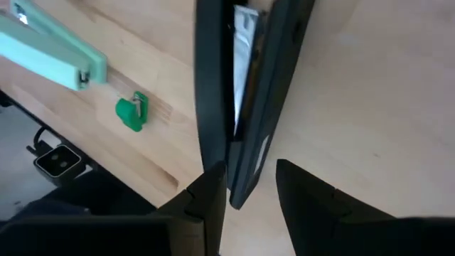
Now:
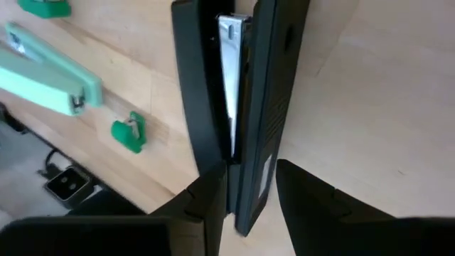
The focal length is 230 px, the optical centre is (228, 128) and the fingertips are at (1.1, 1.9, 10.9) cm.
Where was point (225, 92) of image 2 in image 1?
[233, 77]
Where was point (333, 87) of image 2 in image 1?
[328, 77]
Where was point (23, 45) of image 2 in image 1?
[27, 16]
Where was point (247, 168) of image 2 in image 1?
[247, 148]
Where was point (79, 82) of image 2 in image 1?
[86, 58]
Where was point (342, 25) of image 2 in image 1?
[341, 23]
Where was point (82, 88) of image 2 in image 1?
[88, 64]
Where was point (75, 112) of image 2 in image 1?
[81, 87]
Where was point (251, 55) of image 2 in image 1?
[263, 44]
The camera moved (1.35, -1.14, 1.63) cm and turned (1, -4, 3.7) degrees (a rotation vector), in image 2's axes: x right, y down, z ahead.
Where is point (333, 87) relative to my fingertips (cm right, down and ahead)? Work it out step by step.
Match in image 1: (328, 77)
Lens distortion: small
With the camera's turn undone = (328, 77) rotated by (-1, 4, -3.7) degrees = (344, 73)
Shift in y = 73 - 87 = -14 px
Pixels from centre = 73 - 128 = -55 px
Depth = (focal length × move down - pixels from centre × move ahead) / shift = (230 × (-1.14) - (-55) × 1.63) / (-14) = (-262.2 - (-89.65)) / (-14) = -172.55 / (-14) = 12.3 cm
Right of the camera = (x - centre x) × depth / focal length = (333 - 228) × 12.3 / 230 = 5.6 cm
Down from the camera = (y - centre y) × depth / focal length = (87 - 128) × 12.3 / 230 = -2.2 cm
Offset = (right, down, depth) - fingertips = (5.6, -2.2, 12.3) - (1.1, 1.9, 10.9) = (4.5, -4.1, 1.4) cm
Between the fingers? no
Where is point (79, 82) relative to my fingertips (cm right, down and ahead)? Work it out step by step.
Match in image 1: (86, 58)
Lens distortion: small
With the camera's turn undone = (86, 58) rotated by (-1, 4, -3.7) degrees = (104, 73)
Shift in x = 104 - 79 = 25 px
Pixels from centre = 104 - 228 = -124 px
Depth = (focal length × move right - pixels from centre × move ahead) / shift = (230 × 1.35 - (-124) × 1.63) / 25 = (310.5 - (-202.12)) / 25 = 512.62 / 25 = 20.5 cm
Right of the camera ≈ -13.4 cm
Down from the camera ≈ -4.2 cm
Offset = (right, down, depth) - fingertips = (-13.4, -4.2, 20.5) - (1.1, 1.9, 10.9) = (-14.5, -6.1, 9.6) cm
Between the fingers? no
